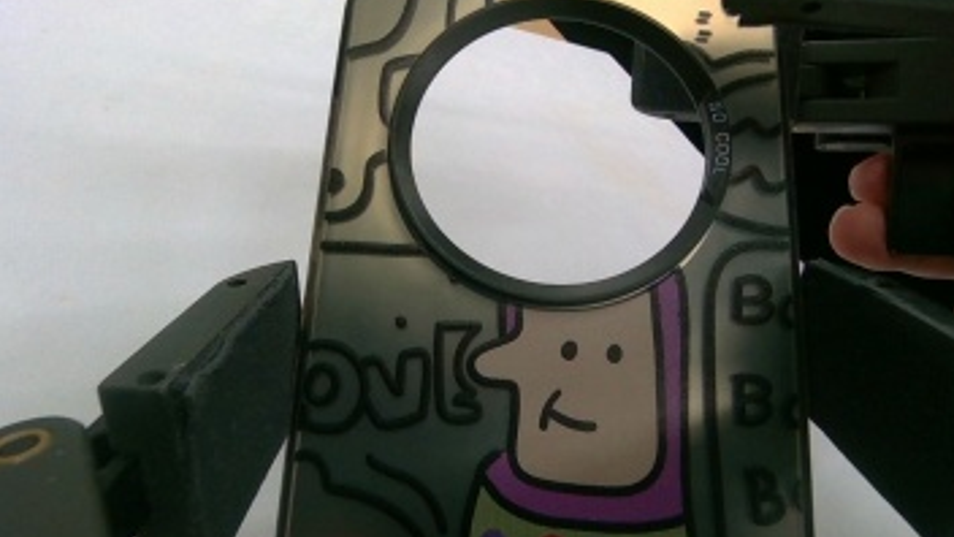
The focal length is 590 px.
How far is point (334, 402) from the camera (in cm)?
9.0
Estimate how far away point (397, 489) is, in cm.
8.7
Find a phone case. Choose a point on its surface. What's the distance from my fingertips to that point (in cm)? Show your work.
Where the fingertips would meet: pixel (535, 324), depth ≈ 11.4 cm
Phone case: pixel (551, 451), depth ≈ 8.7 cm
Ahead = object depth - fingertip depth = 8.7 - 11.4 = -2.7 cm
Right of the fingertips ≈ 0.0 cm
Down from the fingertips ≈ 1.7 cm
Distance = √(ahead² + right² + down²) = √((-2.7)² + 0.0² + 1.7²) = 3.2 cm
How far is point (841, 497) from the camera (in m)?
0.256
